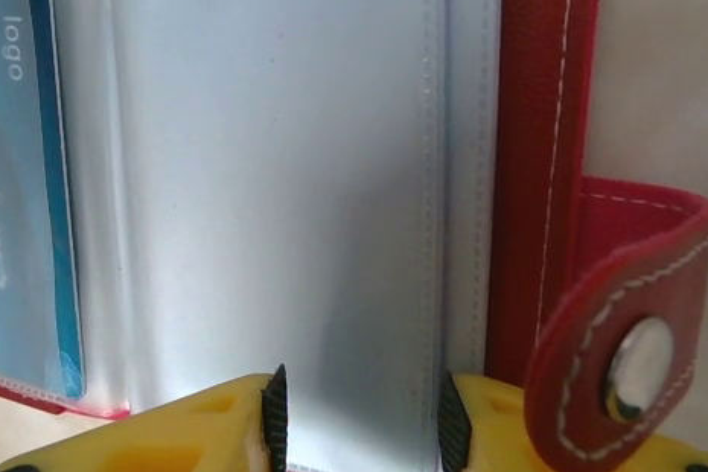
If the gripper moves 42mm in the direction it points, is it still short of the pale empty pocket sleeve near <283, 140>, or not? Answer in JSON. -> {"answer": false}
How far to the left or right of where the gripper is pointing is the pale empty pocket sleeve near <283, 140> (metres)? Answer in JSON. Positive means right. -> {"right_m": -0.012}
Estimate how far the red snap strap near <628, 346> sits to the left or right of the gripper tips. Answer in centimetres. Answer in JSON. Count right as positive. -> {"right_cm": 2.5}
